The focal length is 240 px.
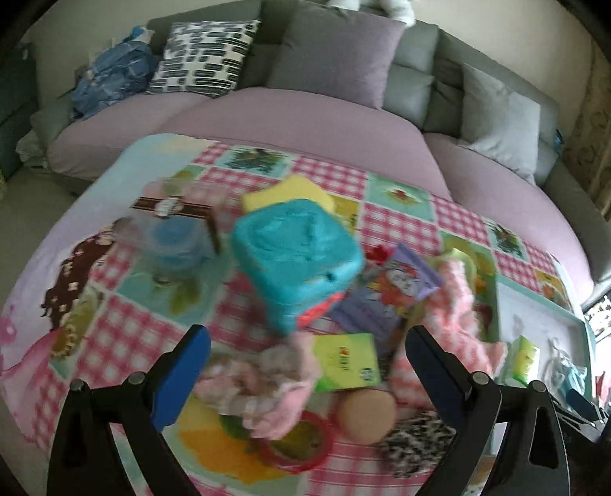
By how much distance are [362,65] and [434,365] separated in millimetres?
852

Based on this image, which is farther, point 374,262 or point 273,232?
point 374,262

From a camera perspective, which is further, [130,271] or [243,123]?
[243,123]

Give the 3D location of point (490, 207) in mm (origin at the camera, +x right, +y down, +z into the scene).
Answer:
(431, -101, 440)

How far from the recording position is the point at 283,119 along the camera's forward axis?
1.743 ft

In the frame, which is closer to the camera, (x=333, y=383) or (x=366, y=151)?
(x=333, y=383)

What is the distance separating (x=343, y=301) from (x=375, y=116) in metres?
0.658

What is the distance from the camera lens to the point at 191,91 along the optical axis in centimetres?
71.6

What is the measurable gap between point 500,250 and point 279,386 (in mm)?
419

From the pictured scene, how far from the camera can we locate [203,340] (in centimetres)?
9.8

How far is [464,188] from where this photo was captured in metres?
0.489

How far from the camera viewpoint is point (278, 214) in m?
0.178

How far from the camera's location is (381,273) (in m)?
0.222

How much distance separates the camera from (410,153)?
20.13 inches

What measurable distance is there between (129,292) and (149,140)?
37.4cm

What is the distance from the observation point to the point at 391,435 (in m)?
0.139

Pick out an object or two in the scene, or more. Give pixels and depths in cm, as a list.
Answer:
- teal box (295, 260): 15.4 cm
- green tissue pack (347, 361): 17.4 cm
- tabletop (122, 335): 17.5 cm
- pale pink cloth (264, 378): 15.5 cm

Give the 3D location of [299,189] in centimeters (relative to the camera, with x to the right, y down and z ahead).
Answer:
(-0.8, -7.2, 29.2)
